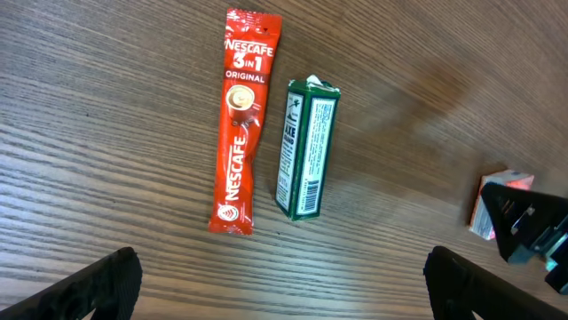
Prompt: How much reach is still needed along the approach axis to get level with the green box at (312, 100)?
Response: 110 mm.

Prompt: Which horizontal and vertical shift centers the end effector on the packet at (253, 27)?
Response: Just 20 mm to the left and 68 mm up.

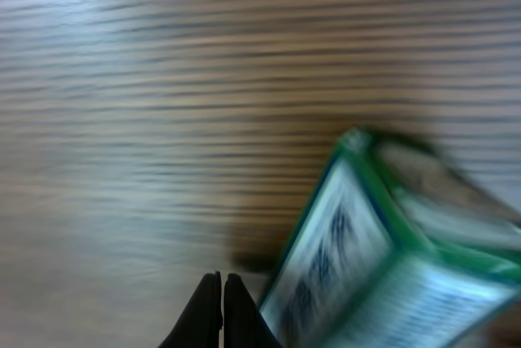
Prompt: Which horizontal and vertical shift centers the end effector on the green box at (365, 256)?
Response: Just 32 mm to the right and 26 mm up.

